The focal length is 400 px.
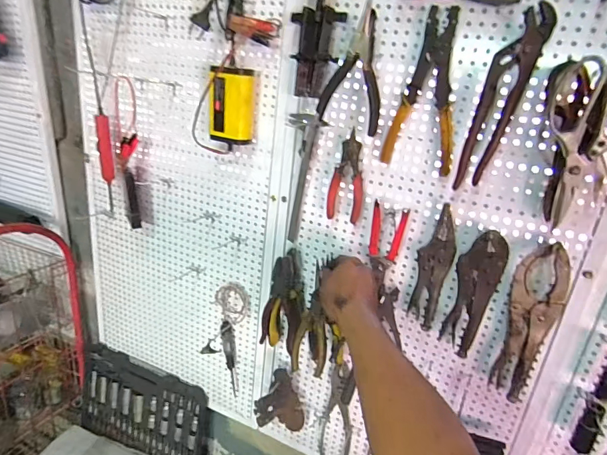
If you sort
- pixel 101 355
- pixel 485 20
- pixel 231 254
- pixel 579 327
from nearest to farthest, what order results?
1. pixel 485 20
2. pixel 579 327
3. pixel 231 254
4. pixel 101 355

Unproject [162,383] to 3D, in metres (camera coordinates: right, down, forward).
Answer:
(-0.361, 0.397, 1.035)

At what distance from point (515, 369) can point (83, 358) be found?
1116 mm

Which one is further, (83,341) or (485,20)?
(83,341)

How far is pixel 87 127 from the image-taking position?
0.90m

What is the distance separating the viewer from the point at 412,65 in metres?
0.58

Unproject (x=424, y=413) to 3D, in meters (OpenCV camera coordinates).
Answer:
(0.114, 0.176, 0.384)

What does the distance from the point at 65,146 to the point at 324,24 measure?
29.13 inches

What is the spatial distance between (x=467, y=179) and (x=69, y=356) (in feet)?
3.86

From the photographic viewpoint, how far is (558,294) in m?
0.55

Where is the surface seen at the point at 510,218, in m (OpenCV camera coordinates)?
(0.299, -0.013, 0.582)

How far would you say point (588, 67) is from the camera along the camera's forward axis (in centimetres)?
46.1

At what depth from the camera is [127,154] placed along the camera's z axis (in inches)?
30.97

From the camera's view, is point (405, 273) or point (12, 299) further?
point (12, 299)

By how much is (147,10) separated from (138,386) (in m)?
0.90

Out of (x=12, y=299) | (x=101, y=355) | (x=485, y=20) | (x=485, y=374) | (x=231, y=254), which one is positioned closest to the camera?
(x=485, y=20)

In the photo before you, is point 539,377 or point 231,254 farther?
point 231,254

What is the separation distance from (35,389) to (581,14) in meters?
1.42

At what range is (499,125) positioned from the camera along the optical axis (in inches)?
20.94

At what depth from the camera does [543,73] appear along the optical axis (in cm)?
51.3

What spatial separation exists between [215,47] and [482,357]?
2.283 feet

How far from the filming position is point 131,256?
98.8 cm

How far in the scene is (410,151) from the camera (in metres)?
0.62
